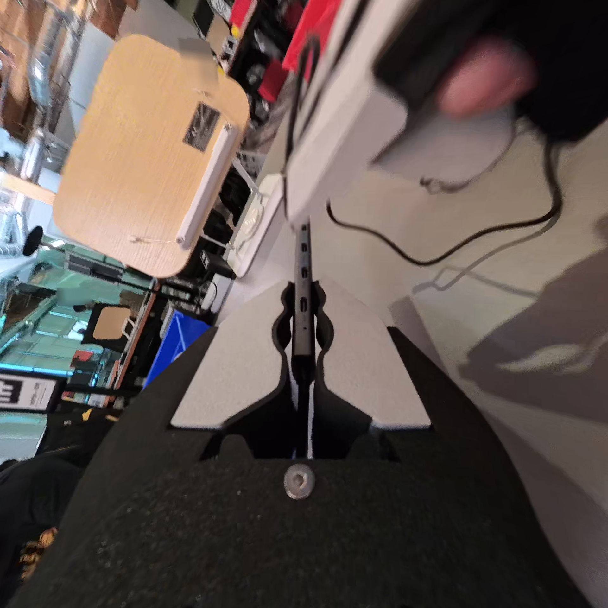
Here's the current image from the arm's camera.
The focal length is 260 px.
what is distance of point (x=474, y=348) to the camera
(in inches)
6.1 inches or so.
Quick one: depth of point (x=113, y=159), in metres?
Depth: 0.413 metres.
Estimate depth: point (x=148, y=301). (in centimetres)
Approximately 221.4 centimetres.
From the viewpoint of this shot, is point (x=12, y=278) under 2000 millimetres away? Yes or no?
No.
